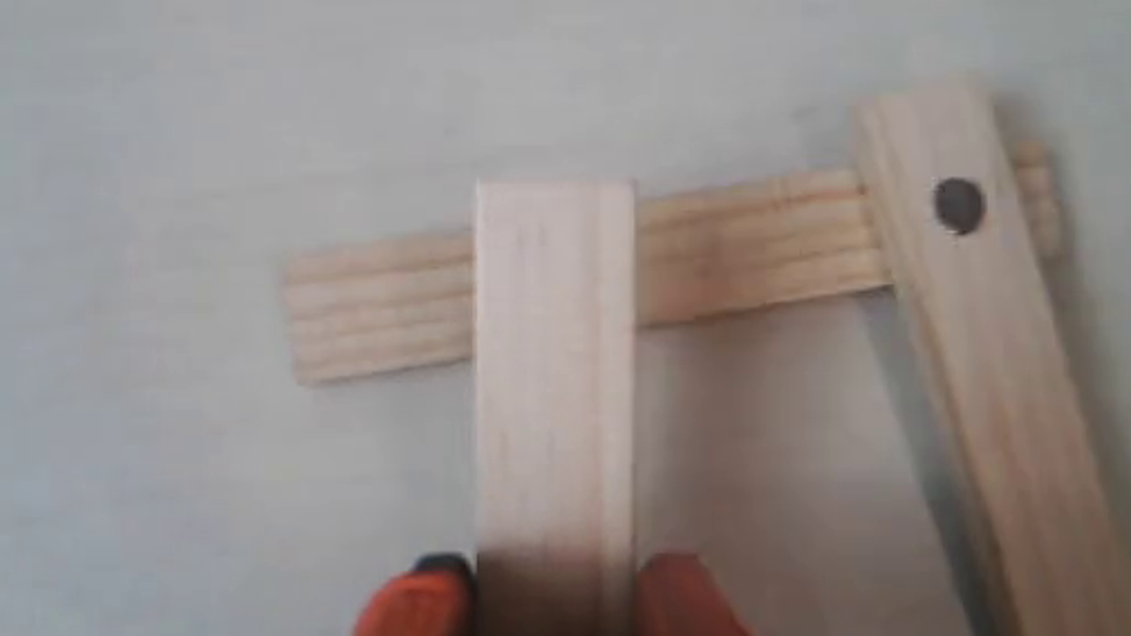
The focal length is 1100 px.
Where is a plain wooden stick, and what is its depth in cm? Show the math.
Location: (556, 379)
Opposite edges: (478, 555), (633, 555)
Span in pixels = 633 - 478 = 155 px
Actual span ~ 1.5 cm
Distance from the camera = focal length * actual span / span in pixels = 1100 * 1.5 / 155 = 10.6 cm
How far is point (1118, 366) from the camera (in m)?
0.157
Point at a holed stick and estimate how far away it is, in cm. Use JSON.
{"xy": [1013, 484], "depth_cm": 14.1}
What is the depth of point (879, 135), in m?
0.147
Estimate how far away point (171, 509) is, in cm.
14.6
